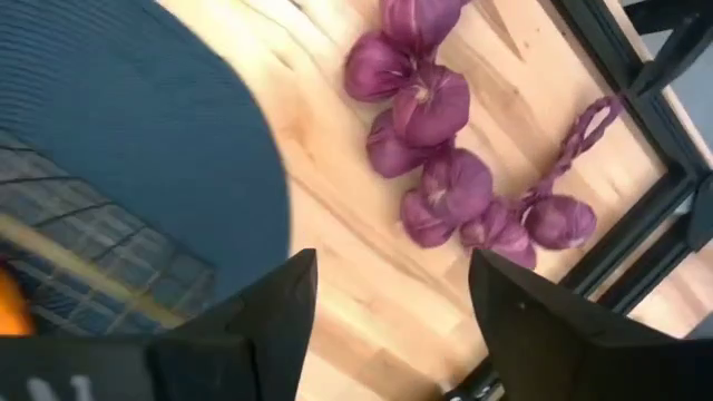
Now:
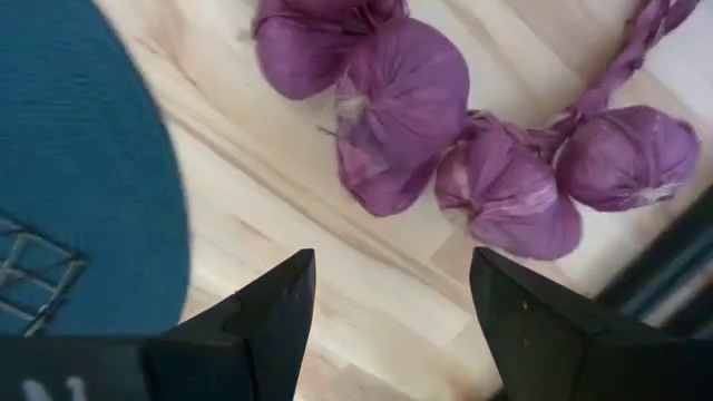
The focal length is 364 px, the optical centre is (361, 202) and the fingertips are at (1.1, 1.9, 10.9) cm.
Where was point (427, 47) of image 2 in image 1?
[476, 167]
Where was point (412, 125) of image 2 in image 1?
[466, 205]
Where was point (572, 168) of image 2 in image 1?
[535, 226]
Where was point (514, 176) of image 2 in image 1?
[509, 230]
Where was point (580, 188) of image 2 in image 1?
[540, 237]
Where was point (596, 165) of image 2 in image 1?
[548, 225]
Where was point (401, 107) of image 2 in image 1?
[463, 196]
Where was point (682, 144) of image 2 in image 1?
[588, 217]
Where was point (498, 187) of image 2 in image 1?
[501, 236]
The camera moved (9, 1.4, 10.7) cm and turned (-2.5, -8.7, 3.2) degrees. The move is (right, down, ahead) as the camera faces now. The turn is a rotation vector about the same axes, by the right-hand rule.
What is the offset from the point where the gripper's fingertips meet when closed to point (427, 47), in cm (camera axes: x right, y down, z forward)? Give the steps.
Same point in image 1: (476, 167)
Lens distortion: small
Without the rotation = (476, 167) rotated by (2.5, 8.7, -3.2) degrees = (538, 140)
Parallax in x = 538 - 427 = 111 px
Pixels from centre = 538 - 361 = 177 px
Depth = (focal length · move right - pixels from centre · move ahead) / parallax = (364 · 9 - 177 · 10.7) / 111 = (3276 - 1893.9) / 111 = 1382.1 / 111 = 12.5 cm
Right of the camera = (x - centre x) · depth / focal length = (427 - 361) · 12.5 / 364 = 2.3 cm
Down from the camera = (y - centre y) · depth / focal length = (47 - 202) · 12.5 / 364 = -5.3 cm
Offset = (right, down, depth) - fingertips = (2.3, -5.3, 12.5) - (1.1, 1.9, 10.9) = (1.2, -7.2, 1.6) cm
If I closed now, would that point be between the fingertips? no
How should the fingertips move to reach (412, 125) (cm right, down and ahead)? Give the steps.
Same point in image 1: (466, 205)
Lens distortion: small
Without the rotation = (466, 205) rotated by (2.5, 8.7, -3.2) degrees = (529, 181)
Parallax in x = 529 - 412 = 117 px
Pixels from centre = 529 - 361 = 168 px
Depth = (focal length · move right - pixels from centre · move ahead) / parallax = (364 · 9 - 168 · 10.7) / 117 = (3276 - 1797.6) / 117 = 1478.4 / 117 = 12.6 cm
Right of the camera = (x - centre x) · depth / focal length = (412 - 361) · 12.6 / 364 = 1.8 cm
Down from the camera = (y - centre y) · depth / focal length = (125 - 202) · 12.6 / 364 = -2.7 cm
Offset = (right, down, depth) - fingertips = (1.8, -2.7, 12.6) - (1.1, 1.9, 10.9) = (0.7, -4.6, 1.7) cm
If I closed now, would that point be between the fingertips? no
